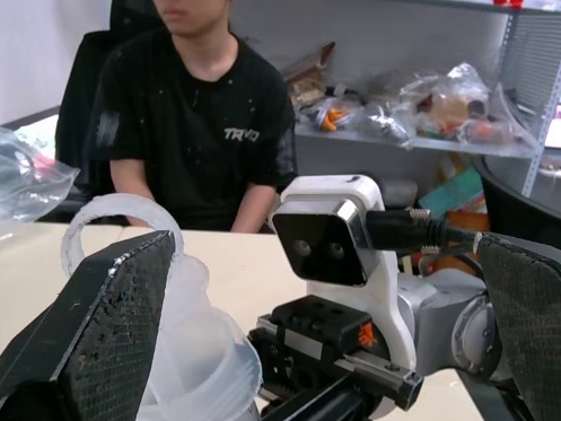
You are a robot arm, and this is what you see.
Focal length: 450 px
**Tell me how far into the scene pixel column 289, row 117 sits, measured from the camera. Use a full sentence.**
In this image, the depth of pixel column 289, row 117 is roughly 37.7 inches.

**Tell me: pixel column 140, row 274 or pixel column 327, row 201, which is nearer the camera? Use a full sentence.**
Comparing pixel column 140, row 274 with pixel column 327, row 201, the nearer to the camera is pixel column 140, row 274.

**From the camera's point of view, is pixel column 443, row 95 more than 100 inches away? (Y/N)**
N

